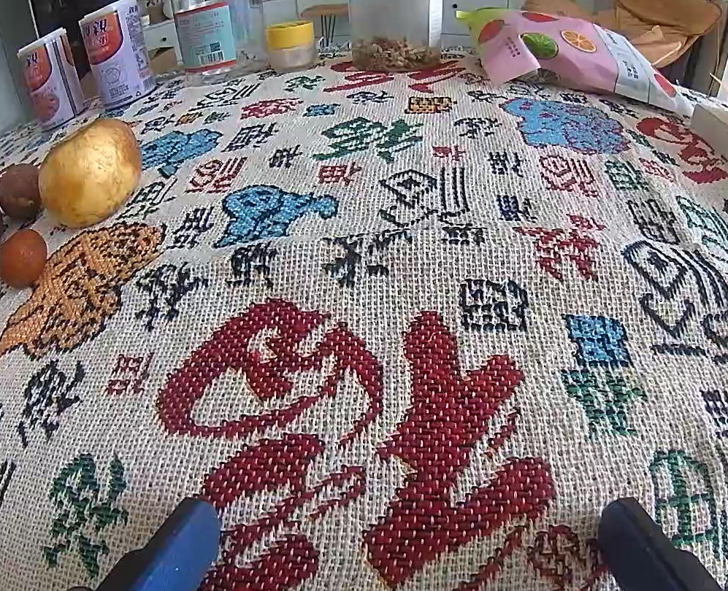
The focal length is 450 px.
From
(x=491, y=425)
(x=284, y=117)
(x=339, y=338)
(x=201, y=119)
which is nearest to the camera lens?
(x=491, y=425)

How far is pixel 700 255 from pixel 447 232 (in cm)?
11.8

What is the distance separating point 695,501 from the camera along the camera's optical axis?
0.091m

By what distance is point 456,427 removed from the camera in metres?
0.119

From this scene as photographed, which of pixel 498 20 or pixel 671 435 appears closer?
pixel 671 435

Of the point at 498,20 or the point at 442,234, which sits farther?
the point at 498,20

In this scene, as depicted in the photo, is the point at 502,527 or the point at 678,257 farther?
the point at 678,257

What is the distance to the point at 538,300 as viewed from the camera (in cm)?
14.9

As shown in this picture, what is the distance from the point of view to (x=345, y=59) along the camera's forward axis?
0.406m

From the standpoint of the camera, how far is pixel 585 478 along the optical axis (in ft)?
0.338

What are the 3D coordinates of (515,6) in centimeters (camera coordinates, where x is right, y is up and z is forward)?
(80.2, 172.2, 210.8)

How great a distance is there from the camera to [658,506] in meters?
0.092

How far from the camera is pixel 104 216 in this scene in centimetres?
22.0

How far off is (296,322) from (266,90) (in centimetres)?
28.0

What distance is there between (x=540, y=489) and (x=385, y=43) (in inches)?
14.71

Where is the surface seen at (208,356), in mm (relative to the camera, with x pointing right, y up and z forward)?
(-53, -19, 146)

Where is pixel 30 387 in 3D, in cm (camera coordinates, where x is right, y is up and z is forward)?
(-13.8, -3.0, 14.5)

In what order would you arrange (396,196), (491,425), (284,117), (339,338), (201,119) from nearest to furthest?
(491,425) < (339,338) < (396,196) < (284,117) < (201,119)

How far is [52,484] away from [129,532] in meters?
0.039

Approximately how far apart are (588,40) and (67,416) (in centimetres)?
43.0

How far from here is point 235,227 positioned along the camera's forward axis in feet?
0.659

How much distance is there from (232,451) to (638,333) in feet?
0.460

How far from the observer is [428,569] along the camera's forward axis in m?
0.092
